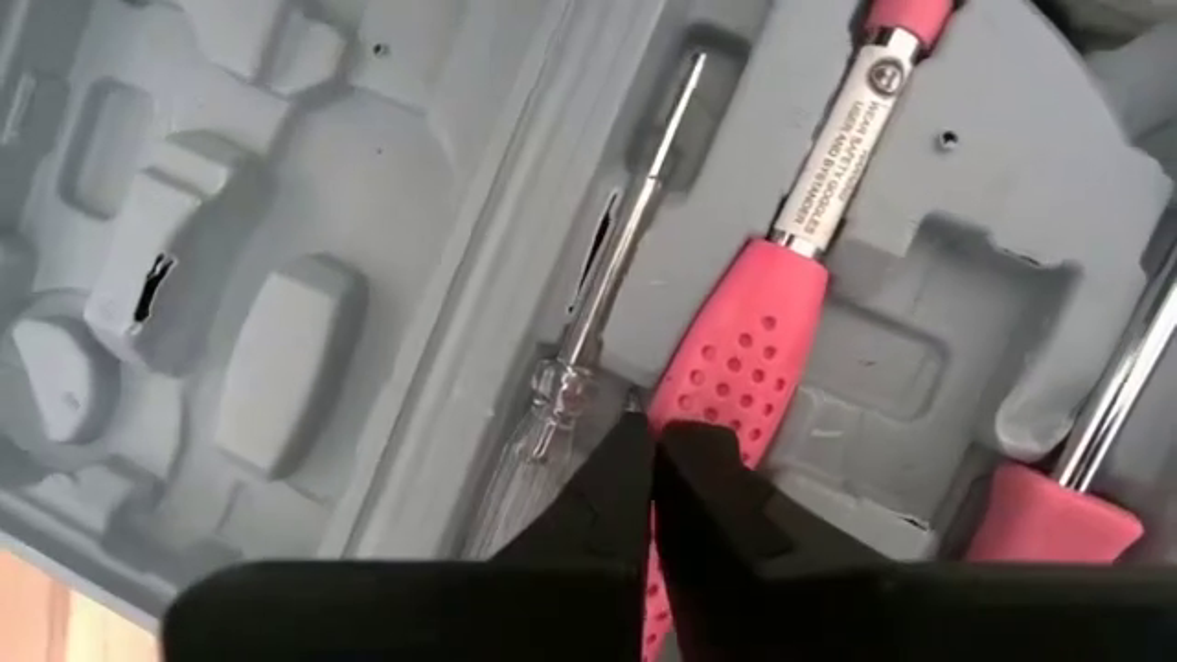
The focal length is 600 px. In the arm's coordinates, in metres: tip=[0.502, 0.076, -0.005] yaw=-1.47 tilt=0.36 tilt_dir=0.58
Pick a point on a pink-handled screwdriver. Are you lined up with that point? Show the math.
Pink-handled screwdriver: at (738, 365)
Spot straight below the gripper: (648, 435)
Offset right in the picture ≈ 0.015 m
Offset up in the picture ≈ 0.014 m
Picture right, in the arm's axes = (cos(yaw), sin(yaw)) = (cos(-1.47), sin(-1.47)) = (0.101, -0.995)
Picture up, in the arm's axes = (-sin(yaw), cos(yaw)) = (0.995, 0.101)
Move = offset right * picture right + offset up * picture up = 0.015 * (0.101, -0.995) + 0.014 * (0.995, 0.101) = (0.015, -0.014) m
Goal = tip + move = (0.502, 0.076) + (0.015, -0.014) = (0.517, 0.062) m
Length of the move = sqrt(0.015^2 + (-0.014)^2) = 0.021 m
Lined up (within 0.02 m)? 0.021 >= 0.02, so no
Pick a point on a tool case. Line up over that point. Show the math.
Tool case: at (317, 175)
Spot straight below the gripper: (648, 435)
Offset right in the picture ≈ -0.063 m
Offset up in the picture ≈ 0.048 m
Picture right, in the arm's axes = (cos(yaw), sin(yaw)) = (cos(-1.47), sin(-1.47)) = (0.101, -0.995)
Picture up, in the arm's axes = (-sin(yaw), cos(yaw)) = (0.995, 0.101)
Move = offset right * picture right + offset up * picture up = -0.063 * (0.101, -0.995) + 0.048 * (0.995, 0.101) = (0.041, 0.068) m
Goal = tip + move = (0.502, 0.076) + (0.041, 0.068) = (0.543, 0.144) m
Length of the move = sqrt(0.041^2 + 0.068^2) = 0.079 m
Lined up before moving (within 0.02 m)? 0.079 >= 0.02, so no
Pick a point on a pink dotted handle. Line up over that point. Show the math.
Pink dotted handle: at (1049, 525)
Spot straight below the gripper: (648, 435)
Offset right in the picture ≈ 0.062 m
Offset up in the picture ≈ -0.009 m
Picture right, in the arm's axes = (cos(yaw), sin(yaw)) = (cos(-1.47), sin(-1.47)) = (0.101, -0.995)
Picture up, in the arm's axes = (-sin(yaw), cos(yaw)) = (0.995, 0.101)
Move = offset right * picture right + offset up * picture up = 0.062 * (0.101, -0.995) + (-0.009) * (0.995, 0.101) = (-0.003, -0.063) m
Goal = tip + move = (0.502, 0.076) + (-0.003, -0.063) = (0.499, 0.013) m
Length of the move = sqrt((-0.003)^2 + (-0.063)^2) = 0.063 m
Lined up before moving (within 0.02 m)? 0.063 >= 0.02, so no
